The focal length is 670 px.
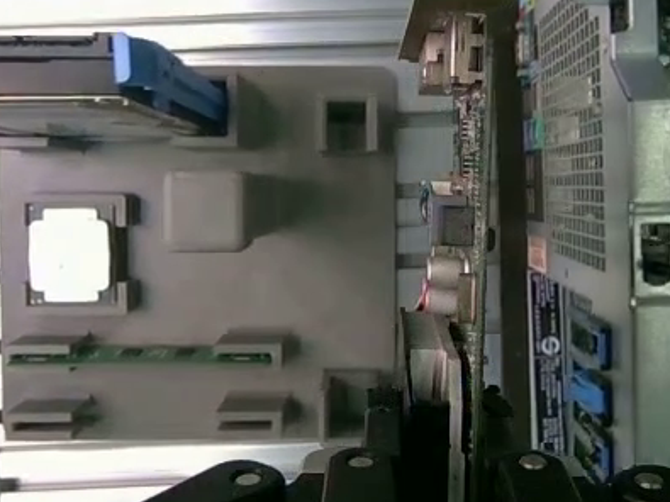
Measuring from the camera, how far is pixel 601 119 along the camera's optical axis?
226mm

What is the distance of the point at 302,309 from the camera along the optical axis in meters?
0.379

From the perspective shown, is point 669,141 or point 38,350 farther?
point 38,350

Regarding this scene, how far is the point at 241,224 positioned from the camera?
237 mm

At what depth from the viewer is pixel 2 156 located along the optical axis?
1.256 feet

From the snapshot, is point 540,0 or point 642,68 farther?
point 540,0

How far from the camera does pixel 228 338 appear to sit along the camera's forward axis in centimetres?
37.2

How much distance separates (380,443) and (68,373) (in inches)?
12.31

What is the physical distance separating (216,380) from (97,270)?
0.287ft

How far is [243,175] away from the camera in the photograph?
236 millimetres

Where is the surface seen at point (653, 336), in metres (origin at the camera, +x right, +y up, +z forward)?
(0.102, -0.028, 0.205)

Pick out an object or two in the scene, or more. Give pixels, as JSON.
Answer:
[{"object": "card", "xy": [465, 163]}]

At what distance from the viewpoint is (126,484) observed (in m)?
0.402

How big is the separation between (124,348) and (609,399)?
26.0 cm

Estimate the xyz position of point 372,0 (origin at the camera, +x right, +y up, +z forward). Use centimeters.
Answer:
(2.1, 14.1, 36.6)

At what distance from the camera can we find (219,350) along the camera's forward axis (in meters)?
0.360

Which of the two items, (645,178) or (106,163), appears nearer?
(645,178)

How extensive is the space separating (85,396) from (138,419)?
0.105ft
